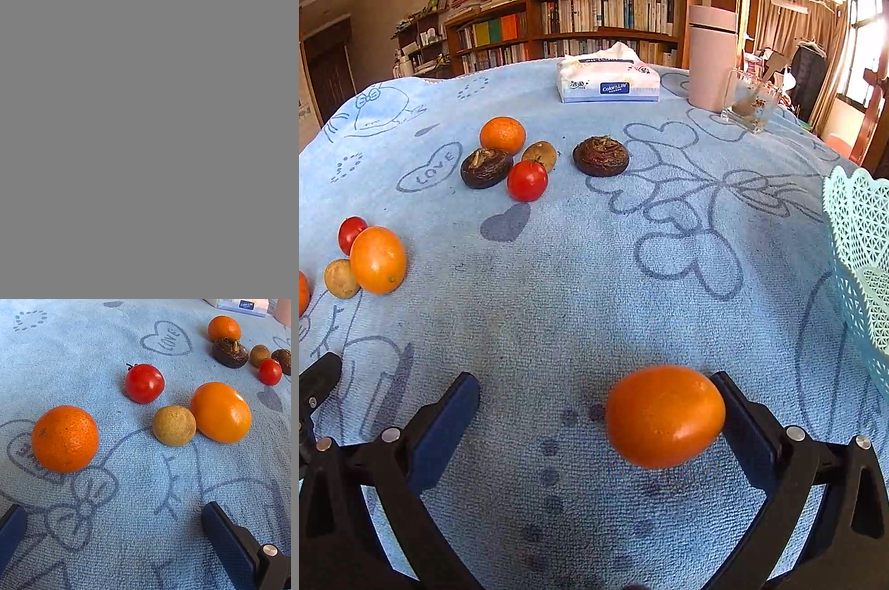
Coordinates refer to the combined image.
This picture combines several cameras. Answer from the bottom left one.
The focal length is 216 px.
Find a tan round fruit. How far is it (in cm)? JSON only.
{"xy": [174, 425], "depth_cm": 12.0}
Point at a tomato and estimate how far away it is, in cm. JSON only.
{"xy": [144, 383], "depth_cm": 14.3}
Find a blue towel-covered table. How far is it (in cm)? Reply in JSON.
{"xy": [80, 329], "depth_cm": 22.8}
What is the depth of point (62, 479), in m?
0.123
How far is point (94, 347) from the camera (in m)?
0.204
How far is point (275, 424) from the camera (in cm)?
14.4
